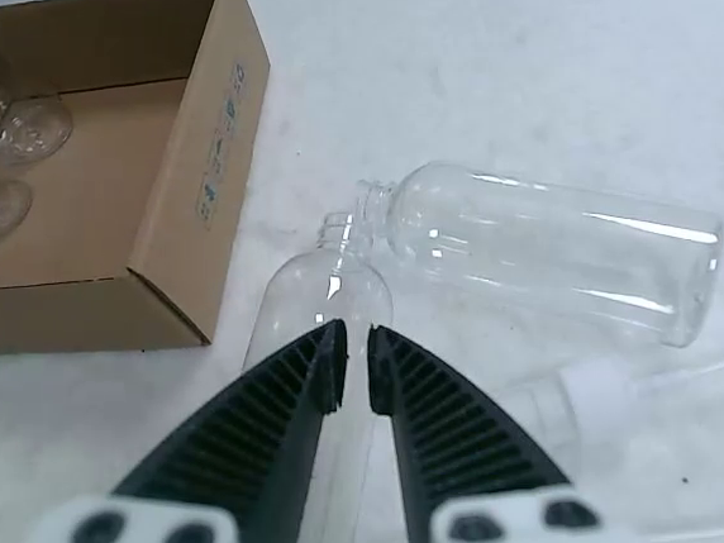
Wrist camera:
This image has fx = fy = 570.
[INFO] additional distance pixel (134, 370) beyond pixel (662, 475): 2.2 inches
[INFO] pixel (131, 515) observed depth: 2.9 inches
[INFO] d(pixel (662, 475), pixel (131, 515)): 6.1 inches
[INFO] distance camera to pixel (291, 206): 10.1 inches
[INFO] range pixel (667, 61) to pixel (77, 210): 11.5 inches
